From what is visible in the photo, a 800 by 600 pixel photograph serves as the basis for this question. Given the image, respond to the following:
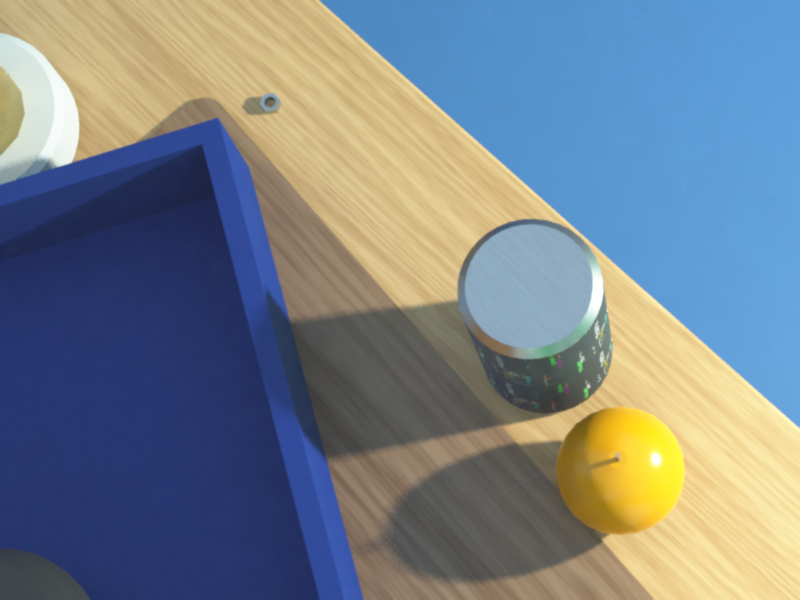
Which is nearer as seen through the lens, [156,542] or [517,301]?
[517,301]

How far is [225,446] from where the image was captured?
3.463 ft

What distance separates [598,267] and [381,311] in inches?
6.49

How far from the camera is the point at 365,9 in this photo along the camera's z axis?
1810 mm

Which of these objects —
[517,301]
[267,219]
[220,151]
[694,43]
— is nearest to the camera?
[517,301]

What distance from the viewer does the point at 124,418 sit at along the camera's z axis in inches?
42.00

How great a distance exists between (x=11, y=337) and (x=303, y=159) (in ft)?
0.59

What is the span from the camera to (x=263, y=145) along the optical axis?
1103 mm

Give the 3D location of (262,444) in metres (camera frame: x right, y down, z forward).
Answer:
(-0.070, 0.073, 1.053)

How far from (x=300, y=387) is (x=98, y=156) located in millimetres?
152

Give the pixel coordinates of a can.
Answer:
(537, 314)

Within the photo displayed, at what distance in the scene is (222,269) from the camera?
108.1cm

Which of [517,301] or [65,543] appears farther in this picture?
[65,543]

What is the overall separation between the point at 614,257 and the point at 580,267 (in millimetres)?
792

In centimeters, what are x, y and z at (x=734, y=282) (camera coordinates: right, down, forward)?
(27.4, -1.4, 170.0)

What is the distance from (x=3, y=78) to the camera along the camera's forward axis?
1060 mm

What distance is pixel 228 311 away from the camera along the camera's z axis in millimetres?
1075

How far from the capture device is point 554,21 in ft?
5.85
